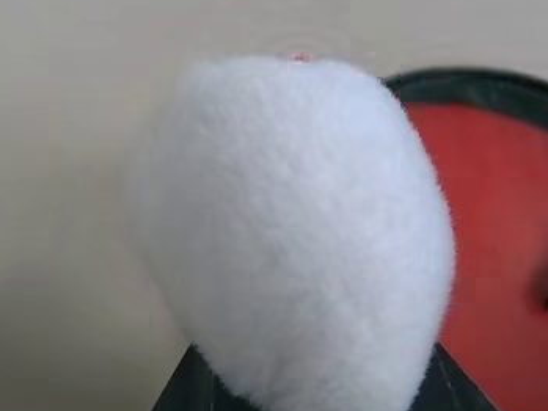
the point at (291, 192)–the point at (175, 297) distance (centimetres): 1.8
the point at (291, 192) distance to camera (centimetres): 6.0
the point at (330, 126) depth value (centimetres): 6.4
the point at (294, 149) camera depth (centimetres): 6.2
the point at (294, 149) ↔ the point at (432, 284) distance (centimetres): 2.0
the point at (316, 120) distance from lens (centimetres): 6.4
